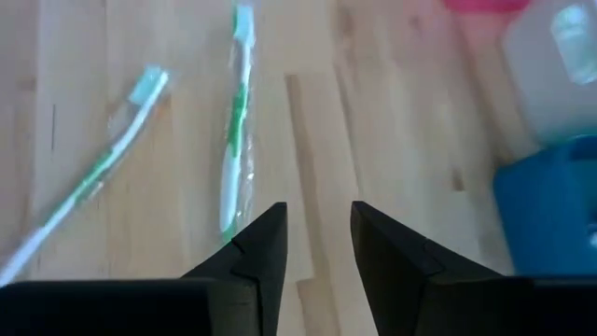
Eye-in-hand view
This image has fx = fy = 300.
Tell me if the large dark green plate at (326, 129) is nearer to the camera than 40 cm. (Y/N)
This image doesn't seem to have a large dark green plate in it.
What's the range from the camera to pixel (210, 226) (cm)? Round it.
Close to 21 cm.
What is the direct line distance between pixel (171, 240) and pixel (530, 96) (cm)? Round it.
About 31 cm.
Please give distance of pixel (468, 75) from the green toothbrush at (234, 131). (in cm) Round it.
It's about 21 cm.
